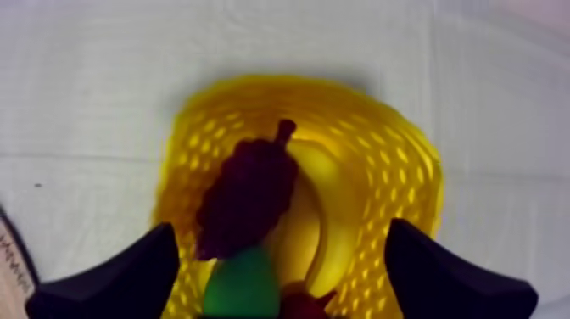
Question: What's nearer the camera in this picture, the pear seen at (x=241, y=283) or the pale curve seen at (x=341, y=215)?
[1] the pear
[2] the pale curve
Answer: [1] the pear

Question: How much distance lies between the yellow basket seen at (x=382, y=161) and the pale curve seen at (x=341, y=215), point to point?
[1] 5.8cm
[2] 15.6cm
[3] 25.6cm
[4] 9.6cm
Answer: [1] 5.8cm

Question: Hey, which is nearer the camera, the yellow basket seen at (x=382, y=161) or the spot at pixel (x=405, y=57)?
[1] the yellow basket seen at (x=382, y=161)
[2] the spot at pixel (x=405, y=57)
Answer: [1] the yellow basket seen at (x=382, y=161)

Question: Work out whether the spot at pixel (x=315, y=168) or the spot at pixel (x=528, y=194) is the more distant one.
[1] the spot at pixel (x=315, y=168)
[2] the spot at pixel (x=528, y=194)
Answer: [2] the spot at pixel (x=528, y=194)

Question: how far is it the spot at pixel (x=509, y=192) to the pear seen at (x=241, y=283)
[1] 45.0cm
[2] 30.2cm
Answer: [2] 30.2cm

